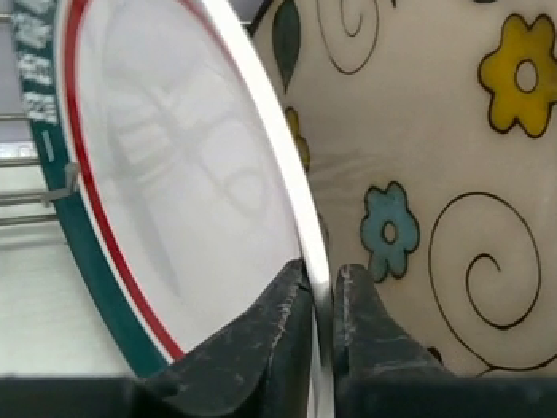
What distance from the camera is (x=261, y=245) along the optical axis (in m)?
0.18

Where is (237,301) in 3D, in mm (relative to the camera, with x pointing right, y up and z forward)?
(-12, -29, 199)

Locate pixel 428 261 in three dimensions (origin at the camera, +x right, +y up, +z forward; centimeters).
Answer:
(5.0, -1.7, 20.3)

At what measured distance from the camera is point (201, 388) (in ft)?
0.25

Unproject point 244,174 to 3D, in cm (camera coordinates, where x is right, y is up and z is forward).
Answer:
(-0.9, 1.0, 17.6)

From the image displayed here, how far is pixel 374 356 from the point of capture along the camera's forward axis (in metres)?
0.09

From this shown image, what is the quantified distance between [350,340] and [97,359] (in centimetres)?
24.1

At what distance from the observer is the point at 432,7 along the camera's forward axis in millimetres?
195

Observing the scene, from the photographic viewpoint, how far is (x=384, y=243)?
226mm

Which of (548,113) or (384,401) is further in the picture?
(548,113)

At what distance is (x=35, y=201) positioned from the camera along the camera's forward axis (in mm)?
299

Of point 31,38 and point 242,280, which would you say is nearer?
point 242,280

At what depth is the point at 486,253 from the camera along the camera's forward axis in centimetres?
18.0

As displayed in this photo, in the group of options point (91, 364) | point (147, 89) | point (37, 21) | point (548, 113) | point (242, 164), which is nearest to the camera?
point (548, 113)

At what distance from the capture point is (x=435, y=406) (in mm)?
32

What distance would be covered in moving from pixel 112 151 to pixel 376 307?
15.8 cm

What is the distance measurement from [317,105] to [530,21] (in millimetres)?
117

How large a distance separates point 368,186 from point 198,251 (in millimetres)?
67

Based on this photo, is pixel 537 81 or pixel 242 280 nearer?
pixel 537 81

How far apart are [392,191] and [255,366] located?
14.6 centimetres

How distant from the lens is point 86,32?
214mm

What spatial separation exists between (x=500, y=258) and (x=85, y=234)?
0.18m

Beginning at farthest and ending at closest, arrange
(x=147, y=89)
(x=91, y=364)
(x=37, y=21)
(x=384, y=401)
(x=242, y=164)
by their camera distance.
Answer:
(x=91, y=364) > (x=37, y=21) > (x=147, y=89) > (x=242, y=164) > (x=384, y=401)
